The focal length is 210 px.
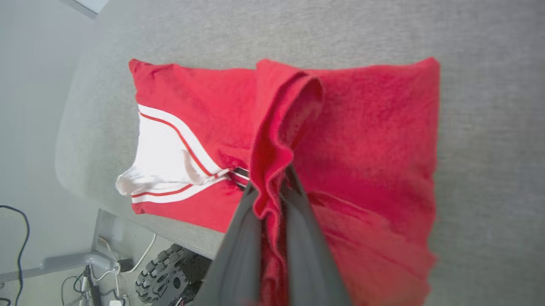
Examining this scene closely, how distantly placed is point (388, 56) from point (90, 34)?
66.6 centimetres

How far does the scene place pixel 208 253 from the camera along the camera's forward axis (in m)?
0.21

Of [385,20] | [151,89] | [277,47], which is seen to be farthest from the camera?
[151,89]

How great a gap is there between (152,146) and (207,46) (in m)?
0.13

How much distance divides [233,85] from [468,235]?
0.674 feet

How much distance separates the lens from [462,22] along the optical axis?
0.13 m

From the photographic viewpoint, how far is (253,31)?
0.22m

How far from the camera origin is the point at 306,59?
18.1cm

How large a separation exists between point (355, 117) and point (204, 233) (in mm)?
185

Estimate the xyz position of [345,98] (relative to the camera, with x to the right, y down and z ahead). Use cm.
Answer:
(5.2, -3.6, 14.5)

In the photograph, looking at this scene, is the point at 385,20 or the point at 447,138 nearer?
the point at 447,138

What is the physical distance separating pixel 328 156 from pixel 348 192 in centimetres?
2.8

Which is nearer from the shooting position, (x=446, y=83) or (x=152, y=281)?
(x=446, y=83)

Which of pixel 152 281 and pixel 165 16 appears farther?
pixel 152 281

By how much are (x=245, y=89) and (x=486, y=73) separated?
0.561 ft

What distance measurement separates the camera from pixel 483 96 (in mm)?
124

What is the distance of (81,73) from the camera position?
45.8 cm

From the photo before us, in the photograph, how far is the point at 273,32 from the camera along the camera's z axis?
20.4 cm

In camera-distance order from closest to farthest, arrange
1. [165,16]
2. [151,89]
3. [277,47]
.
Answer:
[277,47] → [151,89] → [165,16]

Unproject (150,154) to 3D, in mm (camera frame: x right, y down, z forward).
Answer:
(-139, 5, 241)

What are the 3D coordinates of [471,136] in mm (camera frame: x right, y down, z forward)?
(123, -9, 124)

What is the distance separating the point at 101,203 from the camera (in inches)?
13.18

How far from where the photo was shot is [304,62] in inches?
7.13
